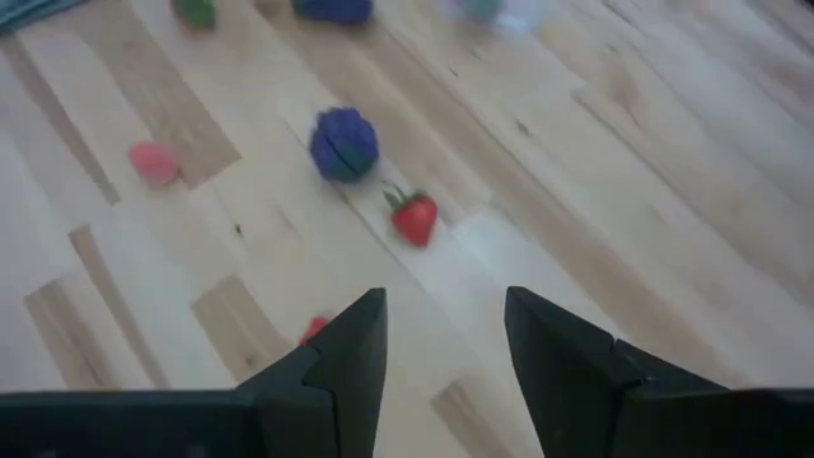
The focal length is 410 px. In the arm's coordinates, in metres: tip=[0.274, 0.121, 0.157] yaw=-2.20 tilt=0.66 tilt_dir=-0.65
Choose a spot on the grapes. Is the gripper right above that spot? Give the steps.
Grapes: at (344, 144)
Where the gripper would land: (420, 336)
Gap right in the image ≈ -0.052 m
Gap up in the image ≈ 0.123 m
Image right, in the arm's axes = (cos(yaw), sin(yaw)) = (cos(-2.20), sin(-2.20)) = (-0.589, -0.808)
Image up, in the arm's axes = (-sin(yaw), cos(yaw)) = (0.808, -0.589)
Move = gap right × image right + gap up × image up = -0.052 × (-0.589, -0.808) + 0.123 × (0.808, -0.589) = (0.130, -0.030) m
Target = tip + move = (0.274, 0.121) + (0.130, -0.030) = (0.404, 0.091) m
Length of the move = √(0.130² + (-0.030)²) = 0.133 m
Lined up (within 0.02 m)? 0.133 ≥ 0.02, so no
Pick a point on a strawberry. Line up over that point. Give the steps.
Strawberry: at (416, 219)
Where the gripper would land: (420, 336)
Gap right in the image ≈ -0.003 m
Gap up in the image ≈ 0.076 m
Image right, in the arm's axes = (cos(yaw), sin(yaw)) = (cos(-2.20), sin(-2.20)) = (-0.589, -0.808)
Image up, in the arm's axes = (-sin(yaw), cos(yaw)) = (0.808, -0.589)
Move = gap right × image right + gap up × image up = -0.003 × (-0.589, -0.808) + 0.076 × (0.808, -0.589) = (0.063, -0.042) m
Target = tip + move = (0.274, 0.121) + (0.063, -0.042) = (0.337, 0.079) m
Length of the move = √(0.063² + (-0.042)²) = 0.076 m
Lined up before moving (within 0.02 m)? 0.076 ≥ 0.02, so no
